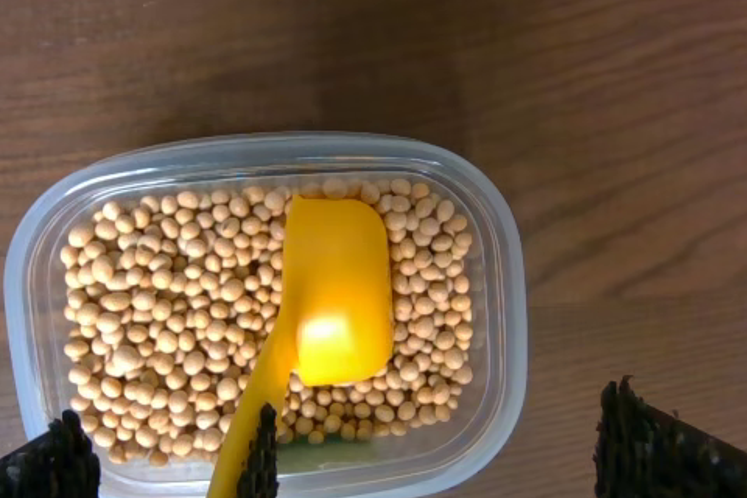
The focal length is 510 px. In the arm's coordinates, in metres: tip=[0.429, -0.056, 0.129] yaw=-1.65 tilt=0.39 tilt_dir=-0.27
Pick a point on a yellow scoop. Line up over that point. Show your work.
Yellow scoop: pixel (330, 335)
Where the gripper would land: (317, 376)
Offset right in the image ≈ 0.004 m
Offset up in the image ≈ 0.013 m
Image right, in the arm's axes = (cos(yaw), sin(yaw)) = (cos(-1.65), sin(-1.65)) = (-0.079, -0.997)
Image up, in the arm's axes = (-sin(yaw), cos(yaw)) = (0.997, -0.079)
Move = offset right · image right + offset up · image up = 0.004 · (-0.079, -0.997) + 0.013 · (0.997, -0.079) = (0.013, -0.005) m
Target = tip + move = (0.429, -0.056) + (0.013, -0.005) = (0.442, -0.061) m
Length of the move = √(0.013² + (-0.005)²) = 0.014 m
Lined up before moving (within 0.02 m)? 0.014 < 0.02, so yes
